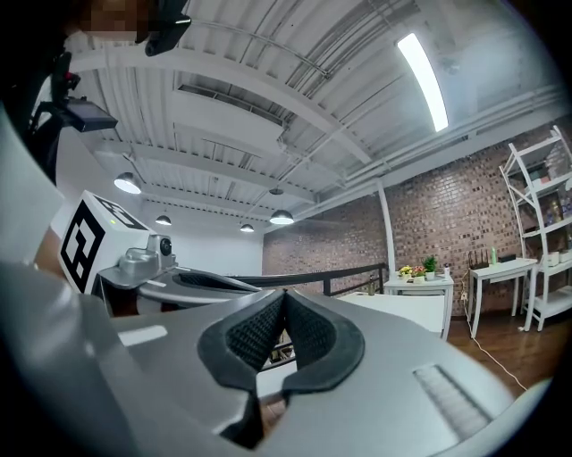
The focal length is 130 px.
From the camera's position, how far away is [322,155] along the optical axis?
236.3 centimetres

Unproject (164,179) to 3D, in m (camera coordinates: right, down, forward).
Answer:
(-3.688, -1.510, 3.141)

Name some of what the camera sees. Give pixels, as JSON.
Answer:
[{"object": "brick wall", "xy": [448, 214]}, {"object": "white table", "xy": [416, 302]}]

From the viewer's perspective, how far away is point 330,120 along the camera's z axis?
1.510 meters

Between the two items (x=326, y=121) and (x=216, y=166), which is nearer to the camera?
(x=326, y=121)

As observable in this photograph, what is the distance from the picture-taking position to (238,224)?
549.1 cm

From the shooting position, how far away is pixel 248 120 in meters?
1.542

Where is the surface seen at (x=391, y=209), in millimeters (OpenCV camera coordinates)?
(1767, -345, 1946)

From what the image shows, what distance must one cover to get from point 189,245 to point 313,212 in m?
4.693

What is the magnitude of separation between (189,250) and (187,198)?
6.675 ft

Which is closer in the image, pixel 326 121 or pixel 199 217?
pixel 326 121

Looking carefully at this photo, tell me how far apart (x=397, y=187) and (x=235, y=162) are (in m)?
3.232

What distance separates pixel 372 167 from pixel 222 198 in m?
4.382

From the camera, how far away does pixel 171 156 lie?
220.7 centimetres

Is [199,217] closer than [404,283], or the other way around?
[404,283]

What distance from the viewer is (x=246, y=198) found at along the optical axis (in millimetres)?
4320

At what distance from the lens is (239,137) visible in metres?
1.818

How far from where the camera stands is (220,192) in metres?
3.929
